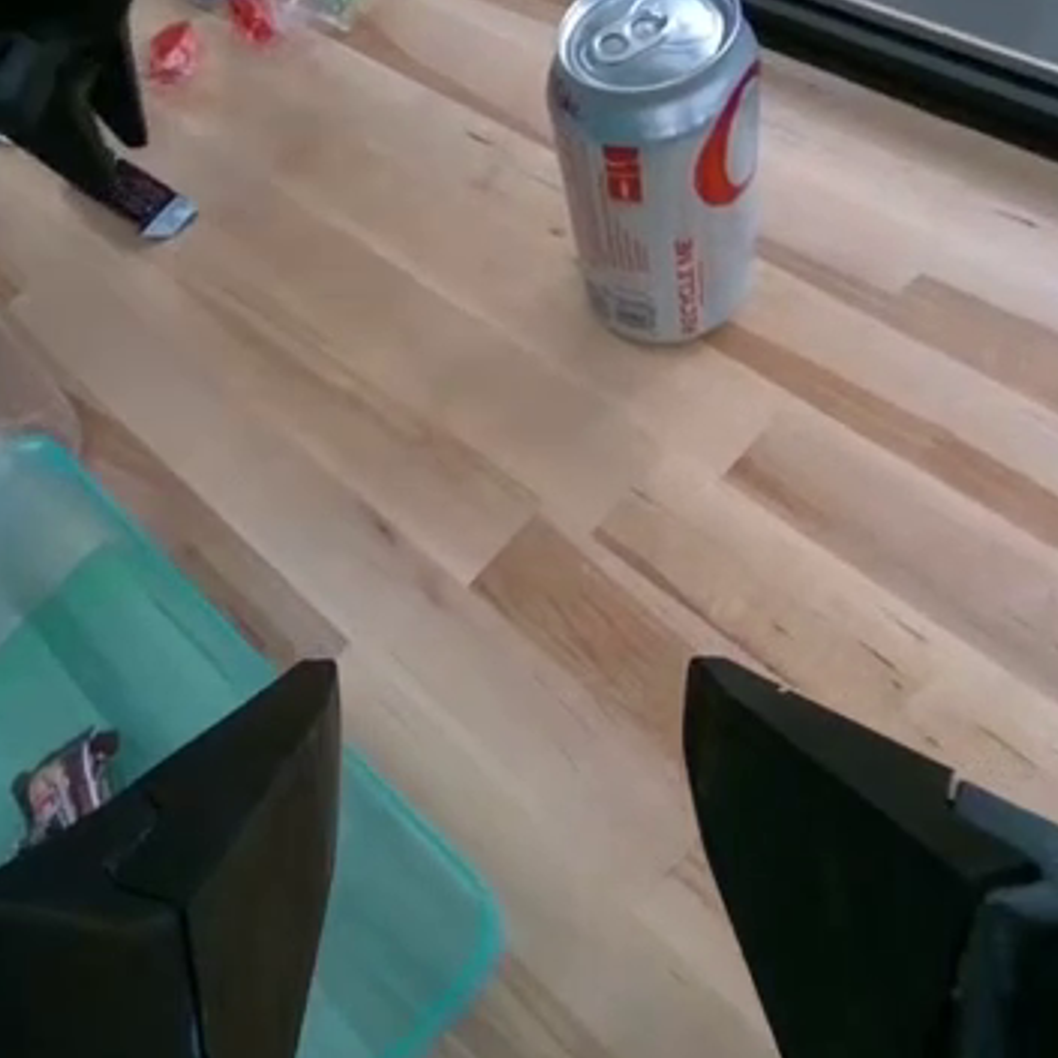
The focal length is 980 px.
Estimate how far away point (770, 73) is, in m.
0.430
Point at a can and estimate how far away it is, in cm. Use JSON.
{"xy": [659, 64], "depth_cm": 28.3}
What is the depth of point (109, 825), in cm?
6.8
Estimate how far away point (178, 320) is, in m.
0.463
